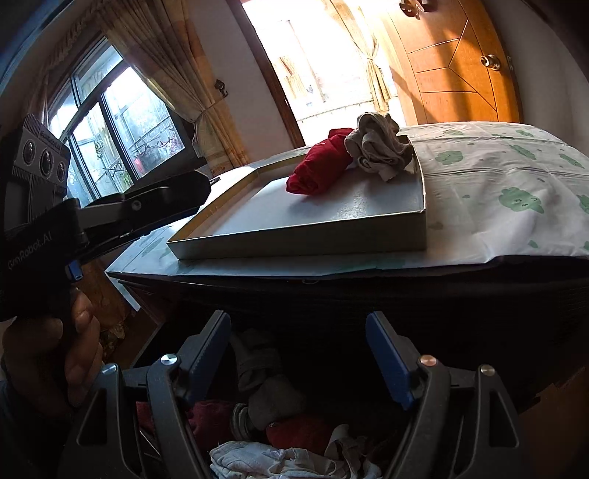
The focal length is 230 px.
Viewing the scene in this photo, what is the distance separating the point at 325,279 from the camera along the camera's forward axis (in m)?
0.141

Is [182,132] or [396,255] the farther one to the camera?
[182,132]

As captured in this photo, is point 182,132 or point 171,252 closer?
point 171,252

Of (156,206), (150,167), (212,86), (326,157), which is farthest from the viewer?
(150,167)

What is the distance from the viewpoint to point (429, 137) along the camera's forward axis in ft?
1.038

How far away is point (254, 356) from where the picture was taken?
0.776ft

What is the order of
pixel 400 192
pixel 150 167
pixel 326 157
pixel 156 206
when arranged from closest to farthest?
pixel 156 206
pixel 400 192
pixel 326 157
pixel 150 167

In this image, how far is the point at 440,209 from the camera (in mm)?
151

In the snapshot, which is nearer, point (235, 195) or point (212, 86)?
point (235, 195)

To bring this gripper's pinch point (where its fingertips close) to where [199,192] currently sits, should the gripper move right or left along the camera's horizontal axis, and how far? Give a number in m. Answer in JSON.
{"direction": "left", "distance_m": 0.052}

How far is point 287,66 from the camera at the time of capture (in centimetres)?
122.8

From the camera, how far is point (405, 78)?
82.9cm

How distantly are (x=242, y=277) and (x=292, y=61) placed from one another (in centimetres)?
184.2

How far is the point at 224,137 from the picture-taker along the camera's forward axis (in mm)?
984

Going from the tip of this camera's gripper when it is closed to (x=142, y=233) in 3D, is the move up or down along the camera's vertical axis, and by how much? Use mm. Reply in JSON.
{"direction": "up", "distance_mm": 48}

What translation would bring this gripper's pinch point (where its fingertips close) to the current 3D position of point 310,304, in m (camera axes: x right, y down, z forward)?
(0.008, -0.004, 0.020)

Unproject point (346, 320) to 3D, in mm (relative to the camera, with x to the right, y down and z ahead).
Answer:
(34, 44, 149)

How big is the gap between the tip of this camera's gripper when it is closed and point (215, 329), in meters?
0.053

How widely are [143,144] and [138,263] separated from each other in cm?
132.5

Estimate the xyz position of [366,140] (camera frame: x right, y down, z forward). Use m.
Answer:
(0.069, -0.114, 0.194)

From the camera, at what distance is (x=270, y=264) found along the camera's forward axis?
0.168 m

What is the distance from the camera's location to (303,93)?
140.7cm

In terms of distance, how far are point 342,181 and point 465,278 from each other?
203mm

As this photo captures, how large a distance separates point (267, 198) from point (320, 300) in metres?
0.207

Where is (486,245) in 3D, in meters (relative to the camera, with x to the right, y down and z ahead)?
(0.112, -0.006, 0.098)

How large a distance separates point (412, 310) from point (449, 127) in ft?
1.522

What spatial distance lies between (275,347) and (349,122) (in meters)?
2.599
